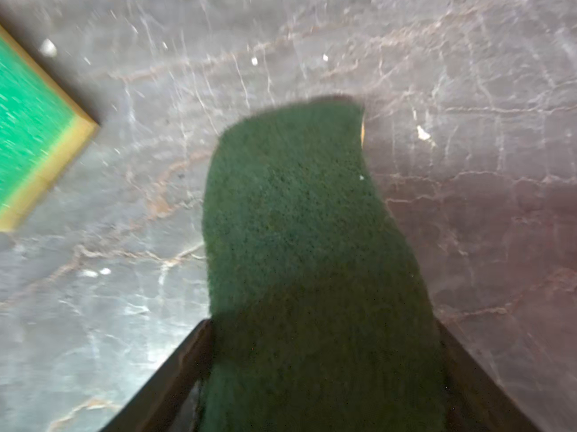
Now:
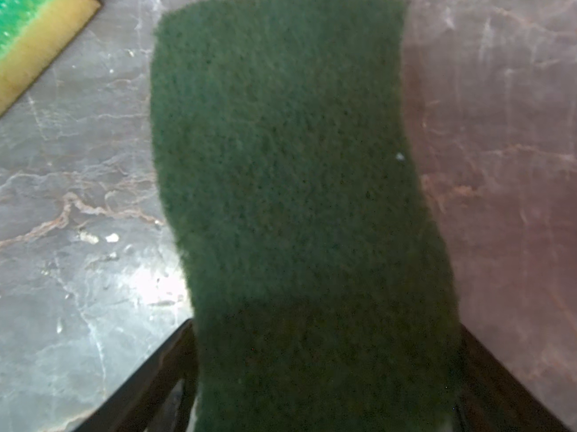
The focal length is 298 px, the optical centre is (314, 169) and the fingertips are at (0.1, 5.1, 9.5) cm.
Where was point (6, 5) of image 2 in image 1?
[44, 136]
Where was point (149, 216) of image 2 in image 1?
[129, 253]
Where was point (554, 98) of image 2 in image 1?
[380, 138]
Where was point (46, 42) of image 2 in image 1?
[66, 152]
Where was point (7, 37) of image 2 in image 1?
[44, 153]
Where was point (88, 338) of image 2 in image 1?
[89, 344]
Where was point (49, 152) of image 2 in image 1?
[67, 220]
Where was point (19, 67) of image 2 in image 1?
[50, 169]
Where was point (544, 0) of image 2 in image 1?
[364, 80]
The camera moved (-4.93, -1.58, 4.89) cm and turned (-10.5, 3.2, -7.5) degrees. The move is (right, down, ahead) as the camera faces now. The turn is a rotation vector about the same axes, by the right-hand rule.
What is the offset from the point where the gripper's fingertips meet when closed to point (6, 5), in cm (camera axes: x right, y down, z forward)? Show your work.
Same point in image 1: (44, 136)
Lens distortion: small, but non-square pixels can throw off triangulation
Depth ≈ 8.0 cm
Right of the camera ≈ -8.3 cm
Down from the camera ≈ -4.2 cm
From the fingertips = (right, down, depth) − fingertips = (-8.3, -4.2, 8.0) − (0.1, 5.1, 9.5) = (-8.4, -9.3, -1.5) cm
Between the fingers? no
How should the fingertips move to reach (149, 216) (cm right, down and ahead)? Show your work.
Same point in image 1: (129, 253)
Lens distortion: small
Corrected for the turn = (129, 253) rotated by (10.5, -3.2, 7.5) degrees = (105, 173)
Parallax in x = 105 − 149 = -44 px
Pixels from centre = 105 − 314 = -209 px
Depth = (focal length × move right − pixels from centre × move ahead) / parallax = (298 × (-4.93) − (-209) × 4.89) / (-44) = (-1469.14 − (-1022.01)) / (-44) = -447.13 / (-44) = 10.2 cm
Right of the camera = (x − centre x) × depth / focal length = (149 − 314) × 10.2 / 298 = -5.6 cm
Down from the camera = (y − centre y) × depth / focal length = (216 − 169) × 10.2 / 298 = 1.6 cm
From the fingertips = (right, down, depth) − fingertips = (-5.6, 1.6, 10.2) − (0.1, 5.1, 9.5) = (-5.7, -3.5, 0.7) cm
Between the fingers? no
